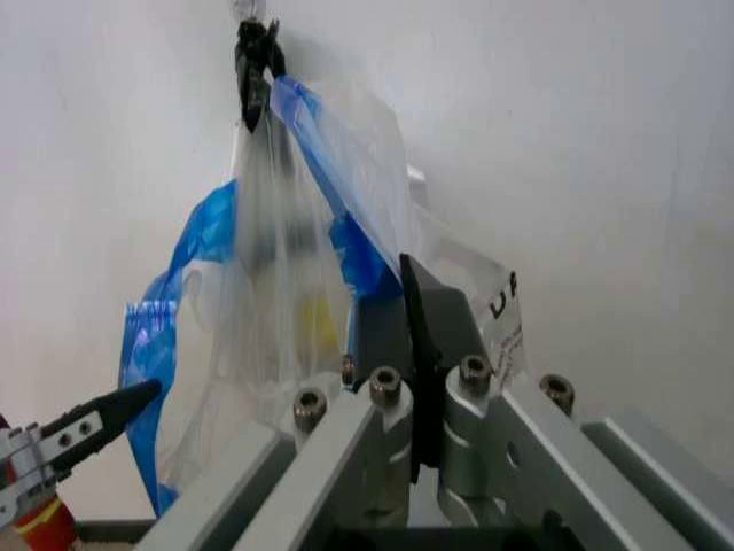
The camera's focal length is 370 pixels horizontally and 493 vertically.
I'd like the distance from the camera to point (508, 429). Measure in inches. around 3.0 inches
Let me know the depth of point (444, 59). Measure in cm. around 37.2 centimeters
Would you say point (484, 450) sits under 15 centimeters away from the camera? yes
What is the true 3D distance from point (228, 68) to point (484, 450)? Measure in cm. around 43.0 centimeters
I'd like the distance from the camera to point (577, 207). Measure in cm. around 39.6 centimeters
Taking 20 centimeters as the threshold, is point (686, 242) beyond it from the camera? yes
